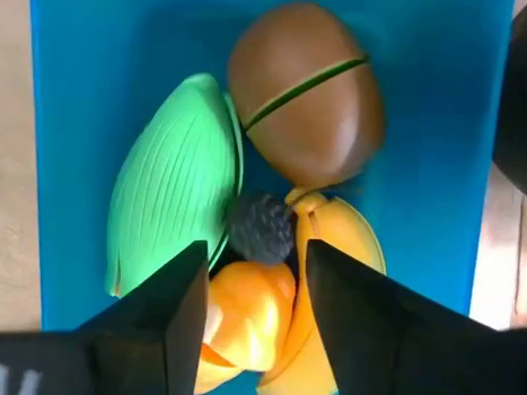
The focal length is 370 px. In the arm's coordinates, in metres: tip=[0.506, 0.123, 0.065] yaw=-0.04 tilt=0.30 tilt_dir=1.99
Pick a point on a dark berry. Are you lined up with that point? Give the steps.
Dark berry: pixel (262, 228)
Where the gripper would land: (266, 238)
Error right in the image: about -0.002 m
Error up in the image: about 0.003 m
Image right, in the arm's axes = (cos(yaw), sin(yaw)) = (cos(-0.04), sin(-0.04)) = (0.999, -0.040)
Image up, in the arm's axes = (-sin(yaw), cos(yaw)) = (0.040, 0.999)
Move = error right * image right + error up * image up = -0.002 * (0.999, -0.040) + 0.003 * (0.040, 0.999) = (-0.002, 0.003) m
New position = tip + move = (0.506, 0.123) + (-0.002, 0.003) = (0.504, 0.126) m
Length of the move = sqrt((-0.002)^2 + 0.003^2) = 0.004 m
Lined up (within 0.02 m)? 0.004 < 0.02, so yes
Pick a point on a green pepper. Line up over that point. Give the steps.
Green pepper: pixel (176, 185)
Where the gripper would land: (266, 238)
Error right in the image: about -0.031 m
Error up in the image: about 0.019 m
Image right, in the arm's axes = (cos(yaw), sin(yaw)) = (cos(-0.04), sin(-0.04)) = (0.999, -0.040)
Image up, in the arm's axes = (-sin(yaw), cos(yaw)) = (0.040, 0.999)
Move = error right * image right + error up * image up = -0.031 * (0.999, -0.040) + 0.019 * (0.040, 0.999) = (-0.030, 0.020) m
New position = tip + move = (0.506, 0.123) + (-0.030, 0.020) = (0.476, 0.143) m
Length of the move = sqrt((-0.030)^2 + 0.020^2) = 0.036 m
Already lined up (within 0.02 m)? 0.036 >= 0.02, so no
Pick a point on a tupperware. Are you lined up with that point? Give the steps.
Tupperware: pixel (63, 124)
Where the gripper would land: (266, 238)
Error right in the image: about -0.100 m
Error up in the image: about 0.045 m
Image right, in the arm's axes = (cos(yaw), sin(yaw)) = (cos(-0.04), sin(-0.04)) = (0.999, -0.040)
Image up, in the arm's axes = (-sin(yaw), cos(yaw)) = (0.040, 0.999)
Move = error right * image right + error up * image up = -0.100 * (0.999, -0.040) + 0.045 * (0.040, 0.999) = (-0.098, 0.049) m
New position = tip + move = (0.506, 0.123) + (-0.098, 0.049) = (0.408, 0.172) m
Length of the move = sqrt((-0.098)^2 + 0.049^2) = 0.110 m
Lined up (within 0.02 m)? 0.110 >= 0.02, so no
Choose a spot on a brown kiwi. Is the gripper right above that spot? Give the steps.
Brown kiwi: pixel (307, 106)
Where the gripper would land: (266, 238)
Error right in the image: about 0.013 m
Error up in the image: about 0.046 m
Image right, in the arm's axes = (cos(yaw), sin(yaw)) = (cos(-0.04), sin(-0.04)) = (0.999, -0.040)
Image up, in the arm's axes = (-sin(yaw), cos(yaw)) = (0.040, 0.999)
Move = error right * image right + error up * image up = 0.013 * (0.999, -0.040) + 0.046 * (0.040, 0.999) = (0.015, 0.045) m
New position = tip + move = (0.506, 0.123) + (0.015, 0.045) = (0.521, 0.168) m
Length of the move = sqrt(0.015^2 + 0.045^2) = 0.047 m
Lined up (within 0.02 m)? 0.047 >= 0.02, so no
